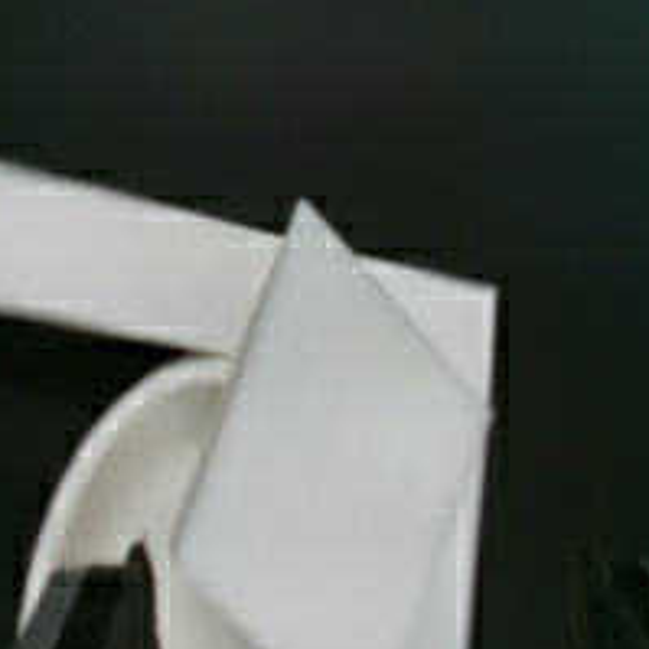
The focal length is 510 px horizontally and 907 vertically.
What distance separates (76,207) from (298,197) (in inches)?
2.55

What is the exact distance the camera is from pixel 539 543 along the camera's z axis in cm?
17.9

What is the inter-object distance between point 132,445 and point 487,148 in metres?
0.123

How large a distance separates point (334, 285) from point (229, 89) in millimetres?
102

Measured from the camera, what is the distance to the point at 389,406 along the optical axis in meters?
0.075

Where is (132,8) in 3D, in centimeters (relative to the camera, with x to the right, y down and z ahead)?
(-5.9, -5.4, 15.9)

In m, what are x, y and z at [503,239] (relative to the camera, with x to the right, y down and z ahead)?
(0.061, -0.016, 0.173)

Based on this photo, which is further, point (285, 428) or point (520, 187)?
point (520, 187)

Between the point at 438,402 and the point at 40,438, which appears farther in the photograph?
the point at 40,438

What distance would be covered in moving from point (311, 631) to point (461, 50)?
13.0cm

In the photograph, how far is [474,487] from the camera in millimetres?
146

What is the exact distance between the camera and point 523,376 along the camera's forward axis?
176 mm

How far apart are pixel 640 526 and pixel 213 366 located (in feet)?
0.502

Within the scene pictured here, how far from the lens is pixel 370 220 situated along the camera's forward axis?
16.8 centimetres

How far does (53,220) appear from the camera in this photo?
5.09 inches

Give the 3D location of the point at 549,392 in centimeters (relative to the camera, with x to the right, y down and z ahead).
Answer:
(7.8, 1.3, 17.7)

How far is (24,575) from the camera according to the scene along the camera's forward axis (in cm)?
16.1

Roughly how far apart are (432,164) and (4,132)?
0.132 metres

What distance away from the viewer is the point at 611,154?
176 millimetres

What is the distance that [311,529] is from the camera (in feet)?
0.243

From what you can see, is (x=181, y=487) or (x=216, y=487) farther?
(x=181, y=487)
